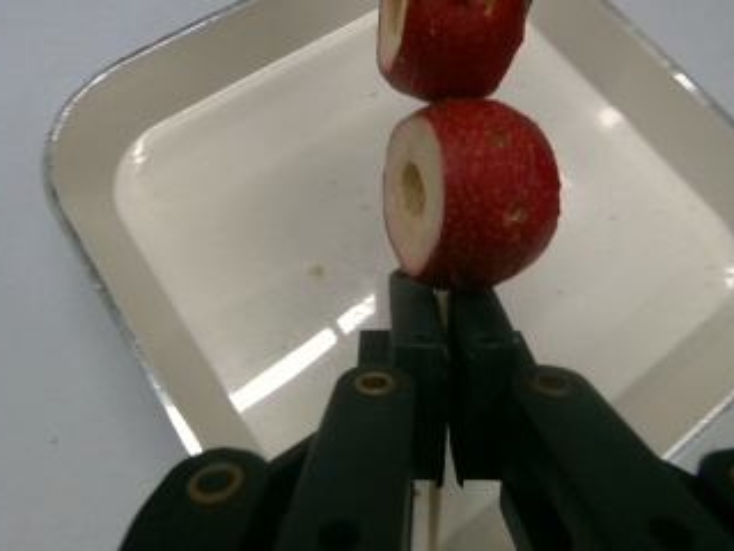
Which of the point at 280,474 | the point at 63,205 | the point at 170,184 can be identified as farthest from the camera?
the point at 170,184

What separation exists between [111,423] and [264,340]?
0.04 m

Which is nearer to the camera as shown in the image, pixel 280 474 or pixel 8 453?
pixel 280 474

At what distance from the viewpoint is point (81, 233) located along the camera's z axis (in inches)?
4.46

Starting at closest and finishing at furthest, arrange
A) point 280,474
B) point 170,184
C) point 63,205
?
point 280,474, point 63,205, point 170,184

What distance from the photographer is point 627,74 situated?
0.14 m

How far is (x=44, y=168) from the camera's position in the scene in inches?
4.55

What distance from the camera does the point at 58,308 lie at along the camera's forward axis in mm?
126

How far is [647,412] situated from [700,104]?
0.266 ft

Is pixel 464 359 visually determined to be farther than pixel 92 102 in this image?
No

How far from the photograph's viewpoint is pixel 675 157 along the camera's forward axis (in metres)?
0.14

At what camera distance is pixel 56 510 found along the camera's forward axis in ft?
0.36

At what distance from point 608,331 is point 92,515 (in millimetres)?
129

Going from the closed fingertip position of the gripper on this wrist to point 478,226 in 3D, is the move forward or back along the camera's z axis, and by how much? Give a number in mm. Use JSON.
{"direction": "back", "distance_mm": 36}

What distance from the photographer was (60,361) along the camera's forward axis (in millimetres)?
122

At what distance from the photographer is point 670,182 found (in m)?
0.14

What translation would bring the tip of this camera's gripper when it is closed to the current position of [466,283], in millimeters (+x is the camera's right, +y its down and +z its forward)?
(4, -6, -26)

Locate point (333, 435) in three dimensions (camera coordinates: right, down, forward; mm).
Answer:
(-4, 20, 62)

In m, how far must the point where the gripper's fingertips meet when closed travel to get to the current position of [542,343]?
0.03

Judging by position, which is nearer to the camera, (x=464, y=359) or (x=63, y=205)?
(x=464, y=359)

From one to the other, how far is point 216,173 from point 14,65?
72 mm

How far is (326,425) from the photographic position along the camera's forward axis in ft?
0.21

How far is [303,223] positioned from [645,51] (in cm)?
10.4

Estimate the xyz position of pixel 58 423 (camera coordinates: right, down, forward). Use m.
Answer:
(-0.071, 0.034, 0.117)

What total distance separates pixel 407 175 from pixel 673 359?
86 mm

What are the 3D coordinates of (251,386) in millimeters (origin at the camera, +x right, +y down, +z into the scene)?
(-27, 26, 118)

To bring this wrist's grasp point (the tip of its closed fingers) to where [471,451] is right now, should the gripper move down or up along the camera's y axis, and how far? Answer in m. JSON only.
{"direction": "down", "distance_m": 0.020}
